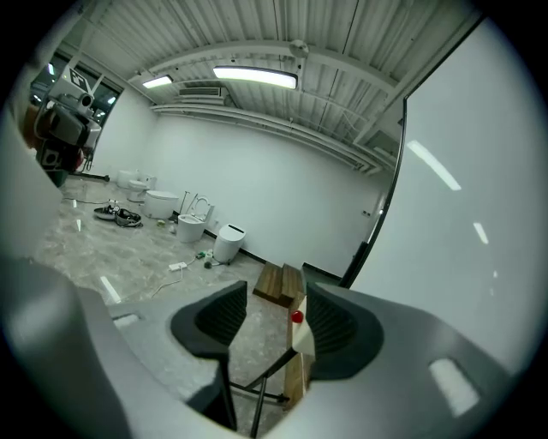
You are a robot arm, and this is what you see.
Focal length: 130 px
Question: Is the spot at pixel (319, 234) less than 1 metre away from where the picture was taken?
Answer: no

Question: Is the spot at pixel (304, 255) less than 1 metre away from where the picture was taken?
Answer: no

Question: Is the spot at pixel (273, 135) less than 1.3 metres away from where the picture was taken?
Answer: no

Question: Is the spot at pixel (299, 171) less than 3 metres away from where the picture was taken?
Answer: yes

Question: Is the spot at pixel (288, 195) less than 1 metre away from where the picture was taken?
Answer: no

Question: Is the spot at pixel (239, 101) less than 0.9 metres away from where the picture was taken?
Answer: no

